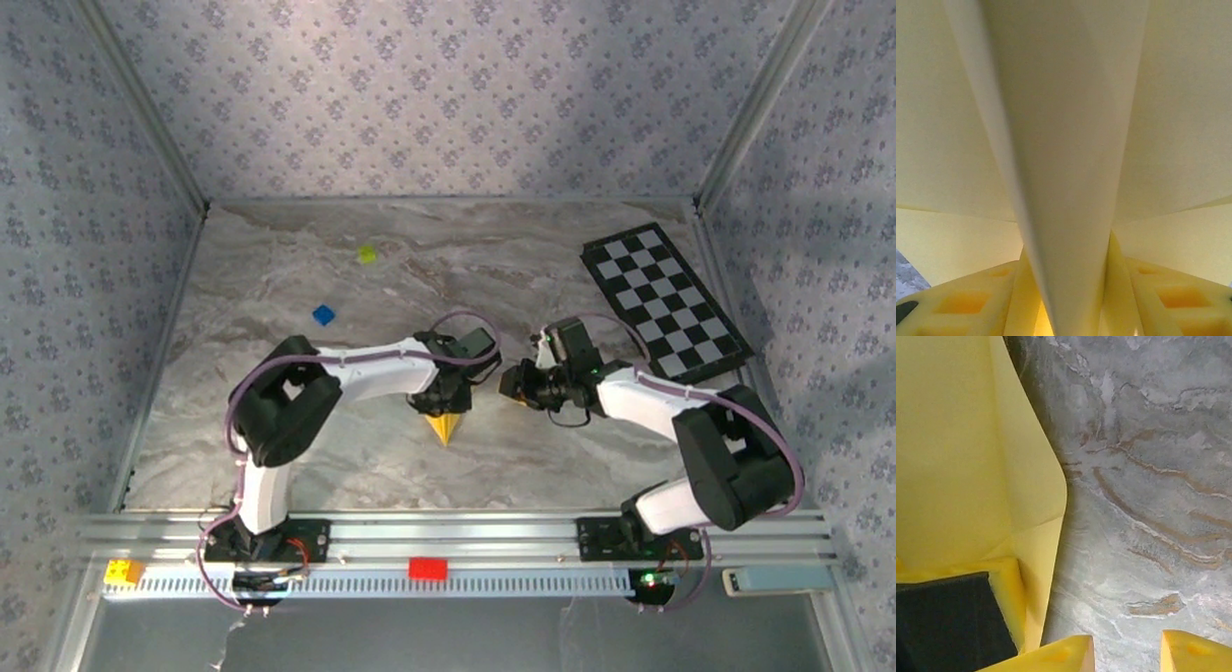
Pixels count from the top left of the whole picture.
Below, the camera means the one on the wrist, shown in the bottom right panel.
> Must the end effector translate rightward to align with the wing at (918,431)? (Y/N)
N
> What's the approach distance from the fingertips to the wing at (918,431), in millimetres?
About 82 millimetres along the axis.
